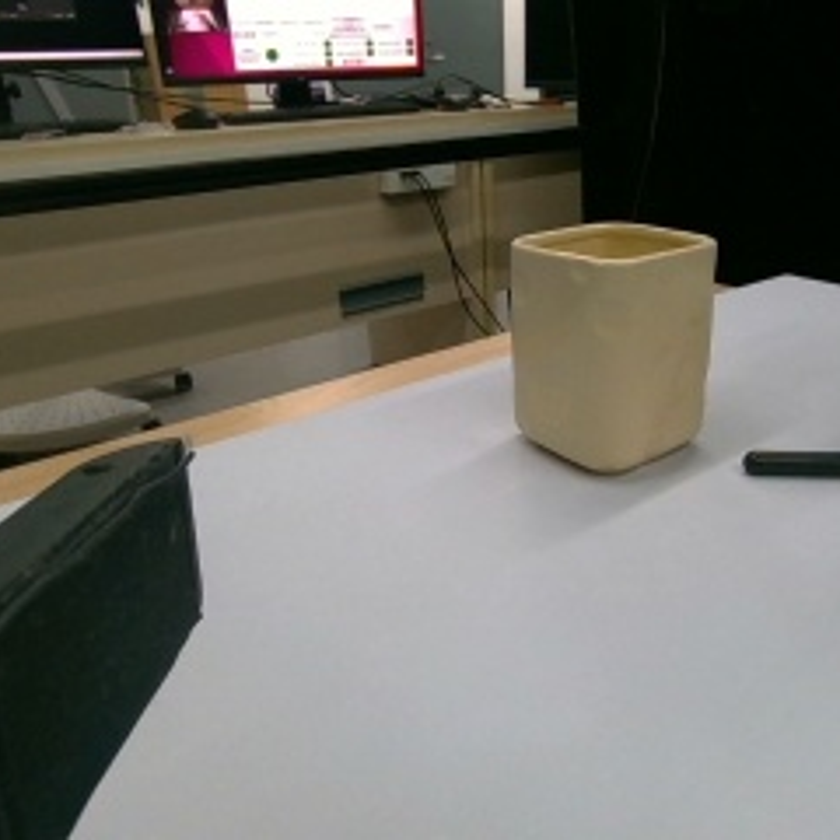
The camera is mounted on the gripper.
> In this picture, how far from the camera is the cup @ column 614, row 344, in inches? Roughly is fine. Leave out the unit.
14
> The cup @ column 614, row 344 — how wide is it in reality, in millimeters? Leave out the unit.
97
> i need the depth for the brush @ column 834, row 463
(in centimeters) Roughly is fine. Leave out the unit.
37
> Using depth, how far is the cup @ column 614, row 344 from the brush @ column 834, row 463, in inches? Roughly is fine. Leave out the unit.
5
